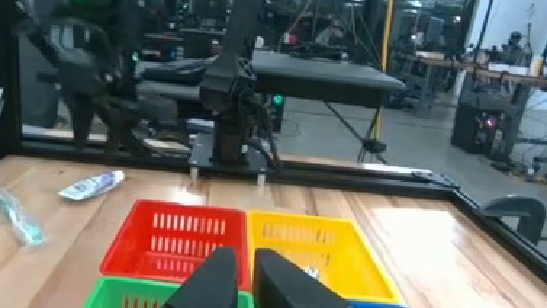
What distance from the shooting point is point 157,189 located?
2.161ft

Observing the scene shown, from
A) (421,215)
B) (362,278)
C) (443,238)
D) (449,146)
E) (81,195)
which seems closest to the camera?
(362,278)

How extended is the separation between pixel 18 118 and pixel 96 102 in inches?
9.98

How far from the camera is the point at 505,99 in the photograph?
4.213 m

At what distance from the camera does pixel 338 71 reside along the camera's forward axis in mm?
1221

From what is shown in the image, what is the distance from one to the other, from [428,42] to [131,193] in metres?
4.888

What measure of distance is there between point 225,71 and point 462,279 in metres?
0.412

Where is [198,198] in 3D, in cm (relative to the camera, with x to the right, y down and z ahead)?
(-10.7, 6.2, 65.1)

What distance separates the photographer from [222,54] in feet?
2.318

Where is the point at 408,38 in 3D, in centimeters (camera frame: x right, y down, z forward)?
(135.9, -117.4, 513.9)

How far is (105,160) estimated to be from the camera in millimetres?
734

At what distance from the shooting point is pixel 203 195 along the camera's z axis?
66.6 cm

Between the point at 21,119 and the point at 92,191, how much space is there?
224mm

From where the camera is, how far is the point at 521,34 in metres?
4.628

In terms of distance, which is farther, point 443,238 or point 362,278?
point 443,238

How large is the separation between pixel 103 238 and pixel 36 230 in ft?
0.238

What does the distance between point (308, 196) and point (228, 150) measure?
0.147m

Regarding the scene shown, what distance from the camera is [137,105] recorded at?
0.541 metres

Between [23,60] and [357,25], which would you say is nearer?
[23,60]

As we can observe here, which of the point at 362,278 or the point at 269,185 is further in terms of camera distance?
the point at 269,185

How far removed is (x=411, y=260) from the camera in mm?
563

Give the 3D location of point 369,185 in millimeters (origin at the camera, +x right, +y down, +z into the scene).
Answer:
(152, 52, 788)

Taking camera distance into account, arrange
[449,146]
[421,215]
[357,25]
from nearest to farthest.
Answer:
[421,215] < [357,25] < [449,146]
